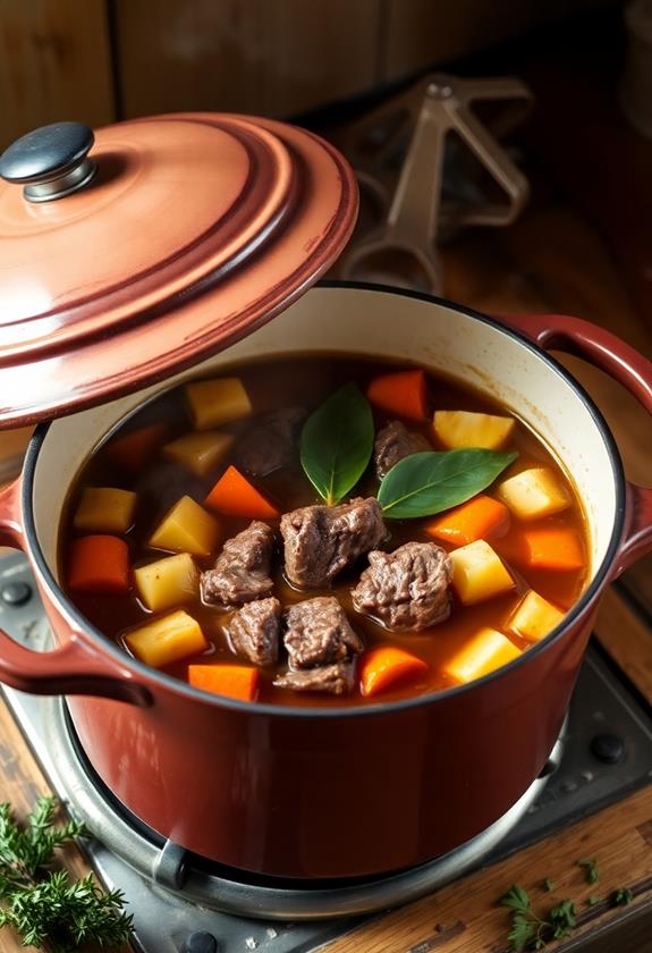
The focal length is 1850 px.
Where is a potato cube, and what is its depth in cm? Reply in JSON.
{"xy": [167, 639], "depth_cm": 71.2}
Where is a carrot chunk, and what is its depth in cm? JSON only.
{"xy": [470, 521], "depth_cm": 76.0}
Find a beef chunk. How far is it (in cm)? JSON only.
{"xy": [329, 539], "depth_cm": 73.3}
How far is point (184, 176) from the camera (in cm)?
71.3
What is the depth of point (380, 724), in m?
0.631
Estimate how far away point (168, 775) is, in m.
0.680
